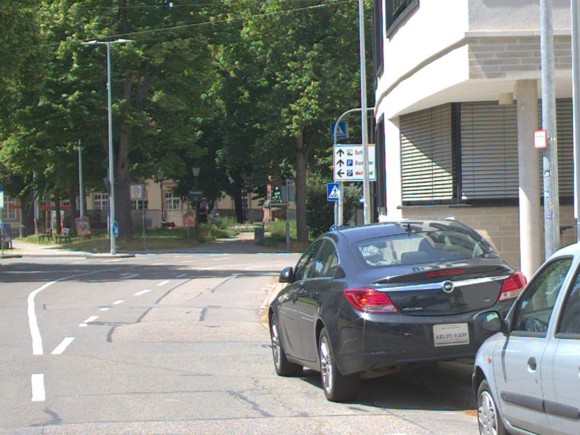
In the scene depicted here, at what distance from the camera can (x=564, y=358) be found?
10084mm

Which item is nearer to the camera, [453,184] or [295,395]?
[295,395]

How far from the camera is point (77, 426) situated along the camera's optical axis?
46.9 feet

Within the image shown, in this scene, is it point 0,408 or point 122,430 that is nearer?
point 122,430

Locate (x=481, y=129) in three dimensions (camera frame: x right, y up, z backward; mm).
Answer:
(3319, 1517, -31895)

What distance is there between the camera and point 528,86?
27134 millimetres

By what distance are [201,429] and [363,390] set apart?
6.70 feet

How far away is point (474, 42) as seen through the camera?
26.1m

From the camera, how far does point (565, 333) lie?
10020 mm

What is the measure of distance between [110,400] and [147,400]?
1.10ft

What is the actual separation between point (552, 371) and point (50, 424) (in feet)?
18.2

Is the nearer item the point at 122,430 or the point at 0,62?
the point at 122,430

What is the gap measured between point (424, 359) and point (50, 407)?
333 cm

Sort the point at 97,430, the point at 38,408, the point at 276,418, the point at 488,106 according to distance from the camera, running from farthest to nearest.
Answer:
the point at 488,106
the point at 38,408
the point at 276,418
the point at 97,430

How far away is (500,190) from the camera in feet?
104

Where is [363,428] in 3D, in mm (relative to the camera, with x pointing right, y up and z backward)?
(554, -1595, -13956)

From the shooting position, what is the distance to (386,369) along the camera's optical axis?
1505 centimetres

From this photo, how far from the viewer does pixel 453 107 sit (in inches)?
1282

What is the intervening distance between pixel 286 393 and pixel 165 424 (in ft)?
9.05

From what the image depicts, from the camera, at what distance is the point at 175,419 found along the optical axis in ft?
48.6

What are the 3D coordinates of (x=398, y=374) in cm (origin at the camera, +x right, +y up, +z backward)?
(89, -129, -1521)

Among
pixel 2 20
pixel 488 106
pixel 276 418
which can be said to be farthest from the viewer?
pixel 2 20

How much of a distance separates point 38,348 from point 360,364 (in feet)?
30.0
